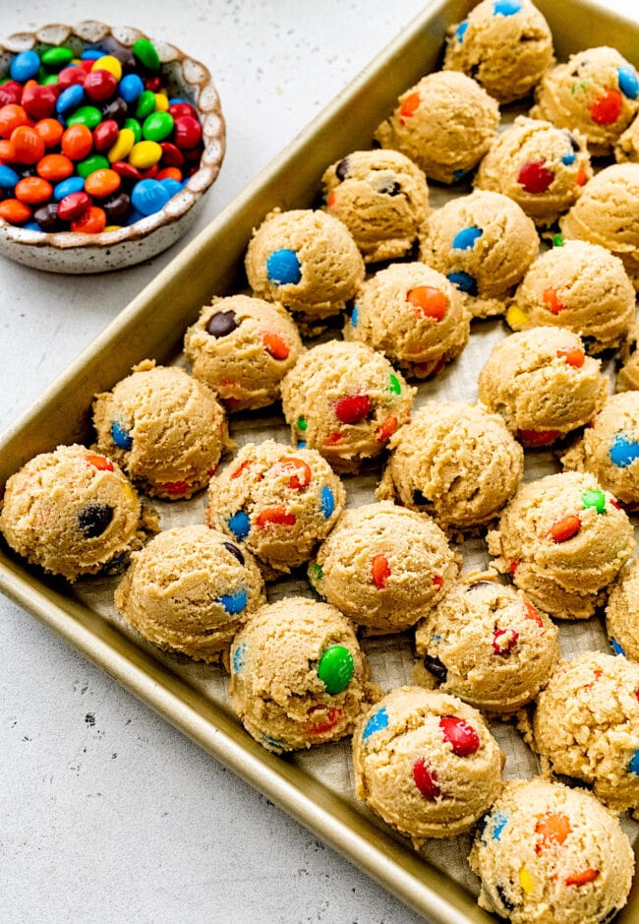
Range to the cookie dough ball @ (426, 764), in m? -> about 0.423 m
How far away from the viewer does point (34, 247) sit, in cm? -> about 51.8 cm
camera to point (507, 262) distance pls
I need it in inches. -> about 20.4 in
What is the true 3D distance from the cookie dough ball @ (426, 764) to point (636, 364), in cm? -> about 16.4 cm
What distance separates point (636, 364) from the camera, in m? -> about 0.503 m
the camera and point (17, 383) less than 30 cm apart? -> nope
